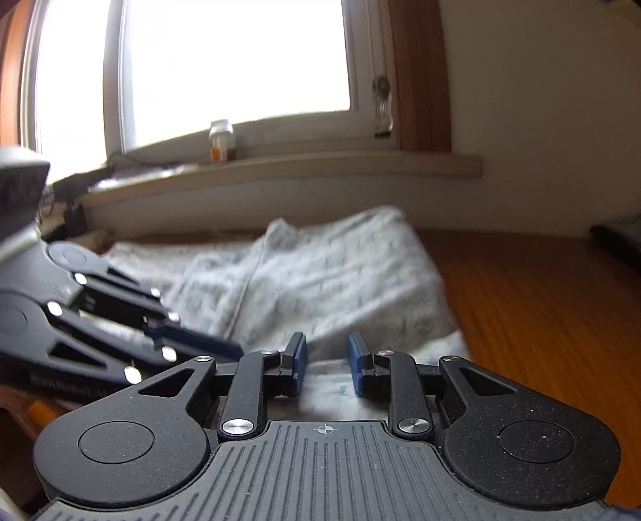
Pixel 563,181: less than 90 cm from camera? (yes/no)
yes
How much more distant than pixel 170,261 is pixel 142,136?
Around 22.2 cm deeper.
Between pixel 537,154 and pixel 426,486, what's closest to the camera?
Going with pixel 426,486.
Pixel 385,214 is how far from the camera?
It's about 30.3 cm away.
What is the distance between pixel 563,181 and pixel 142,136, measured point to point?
Around 86.1 cm, point to point.
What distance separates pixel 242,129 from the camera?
Somewhere near 50.7 cm.
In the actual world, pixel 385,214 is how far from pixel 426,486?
Best guess: 28.1 cm.
